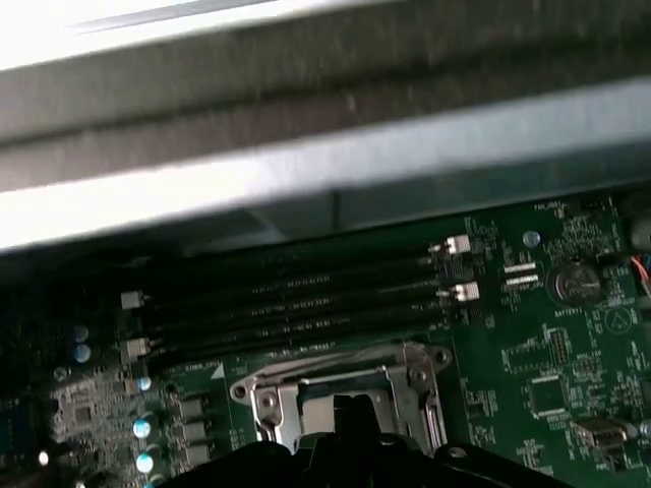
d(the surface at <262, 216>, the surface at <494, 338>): 0.123 m.
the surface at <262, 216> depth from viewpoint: 0.136 m.
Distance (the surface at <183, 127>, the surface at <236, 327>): 0.155 m.
